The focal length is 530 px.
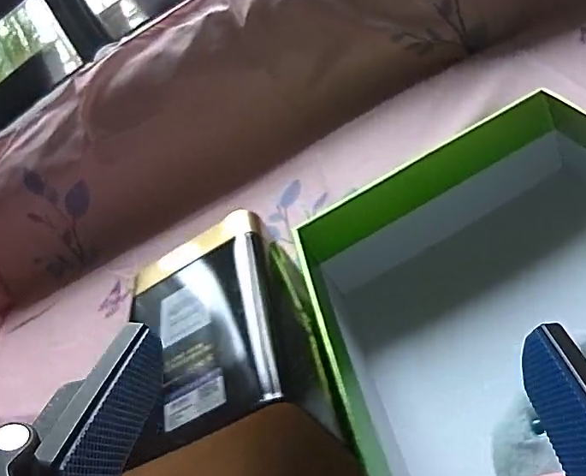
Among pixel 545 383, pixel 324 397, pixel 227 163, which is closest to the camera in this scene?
pixel 545 383

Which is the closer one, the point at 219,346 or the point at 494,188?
the point at 219,346

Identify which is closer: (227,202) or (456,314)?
(456,314)

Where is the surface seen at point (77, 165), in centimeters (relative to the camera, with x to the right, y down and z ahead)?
(-29.7, -9.3, 67.9)

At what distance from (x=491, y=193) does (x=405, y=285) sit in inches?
3.60

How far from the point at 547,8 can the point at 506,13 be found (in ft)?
0.182

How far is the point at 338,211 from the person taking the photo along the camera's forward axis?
358 mm

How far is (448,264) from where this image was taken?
359 mm

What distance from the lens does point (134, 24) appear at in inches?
52.84

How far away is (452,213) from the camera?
14.47 inches

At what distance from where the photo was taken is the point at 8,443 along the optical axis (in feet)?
0.248

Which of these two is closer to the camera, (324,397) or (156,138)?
(324,397)

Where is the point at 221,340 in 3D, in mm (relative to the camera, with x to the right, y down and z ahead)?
(-32, 45, 229)

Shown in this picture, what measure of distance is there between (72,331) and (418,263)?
42.1 cm

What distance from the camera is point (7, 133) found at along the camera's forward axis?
2.458 feet

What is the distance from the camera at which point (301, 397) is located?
7.90 inches

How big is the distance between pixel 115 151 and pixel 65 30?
0.770 metres

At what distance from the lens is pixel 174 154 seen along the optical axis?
657 mm

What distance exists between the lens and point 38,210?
710mm

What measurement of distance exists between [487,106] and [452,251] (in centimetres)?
18.7

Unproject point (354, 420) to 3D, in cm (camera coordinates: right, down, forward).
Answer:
(2.6, 8.1, 22.4)

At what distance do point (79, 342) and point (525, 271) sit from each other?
467 mm

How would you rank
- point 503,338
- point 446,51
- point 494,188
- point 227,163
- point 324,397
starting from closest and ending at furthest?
point 324,397 < point 503,338 < point 494,188 < point 446,51 < point 227,163
